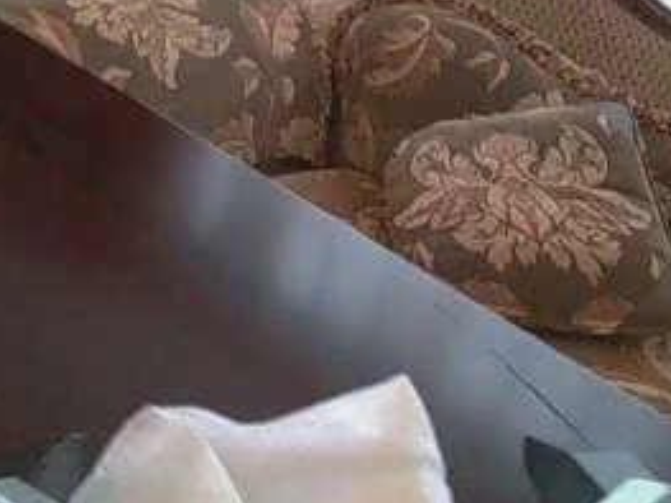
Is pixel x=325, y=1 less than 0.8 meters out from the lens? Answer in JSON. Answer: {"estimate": false}
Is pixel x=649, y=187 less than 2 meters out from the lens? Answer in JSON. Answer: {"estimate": true}
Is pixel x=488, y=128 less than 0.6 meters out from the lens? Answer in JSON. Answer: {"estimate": false}
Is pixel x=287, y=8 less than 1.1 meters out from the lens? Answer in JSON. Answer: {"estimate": false}
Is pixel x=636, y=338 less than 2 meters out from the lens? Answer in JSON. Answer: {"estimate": true}
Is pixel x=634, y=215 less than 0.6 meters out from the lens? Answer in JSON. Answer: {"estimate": false}
